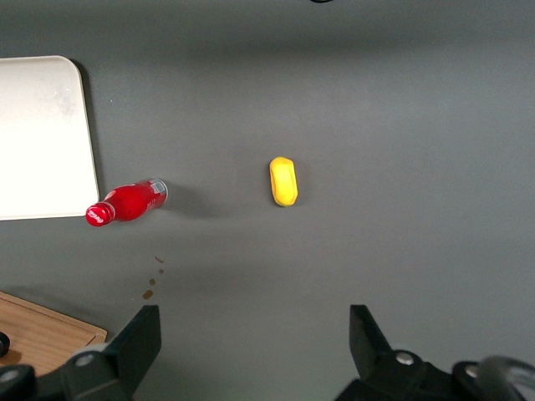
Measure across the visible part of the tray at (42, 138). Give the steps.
True size ~ 27.3 cm
Opposite edges: (42, 57), (50, 217)
Size in the image = sqrt((50 - 42)**2 + (217 - 57)**2) = 160 px
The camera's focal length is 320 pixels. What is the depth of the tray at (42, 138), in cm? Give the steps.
Distance from the camera = focal length * true size / size in the image = 320 * 27.3 / 160 = 54.6 cm
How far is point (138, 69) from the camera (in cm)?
53.3
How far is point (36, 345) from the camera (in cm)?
51.9
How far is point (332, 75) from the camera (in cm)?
53.6
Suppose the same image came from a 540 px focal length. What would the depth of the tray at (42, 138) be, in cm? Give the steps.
Distance from the camera = focal length * true size / size in the image = 540 * 27.3 / 160 = 92.1 cm
